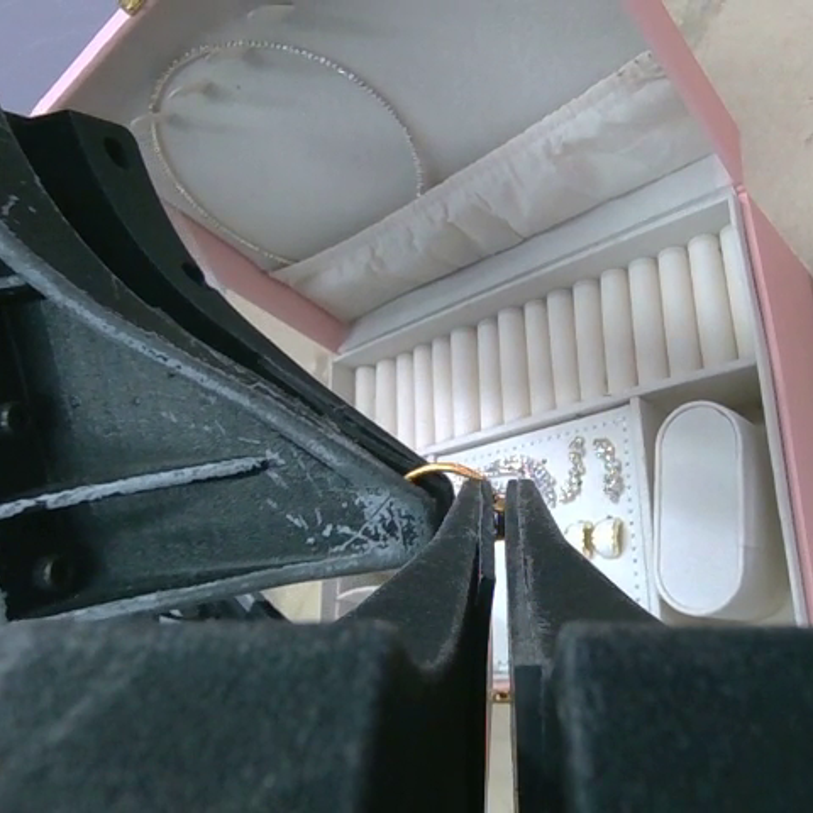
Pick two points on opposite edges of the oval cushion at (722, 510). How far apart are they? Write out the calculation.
Real size ≈ 3.9 cm
Edges: (656, 514), (776, 508)
Size in pixels = √((776 - 656)² + (514 - 508)²) = 120 px
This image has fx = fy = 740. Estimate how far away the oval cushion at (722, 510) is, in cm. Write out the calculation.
Distance from the camera = focal length · real size / size in pixels = 740 · 3.9 / 120 = 24.1 cm
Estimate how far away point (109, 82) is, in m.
0.265
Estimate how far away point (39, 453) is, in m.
0.138
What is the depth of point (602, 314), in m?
0.311
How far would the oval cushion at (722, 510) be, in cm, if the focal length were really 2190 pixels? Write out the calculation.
Distance from the camera = focal length · real size / size in pixels = 2190 · 3.9 / 120 = 71.2 cm
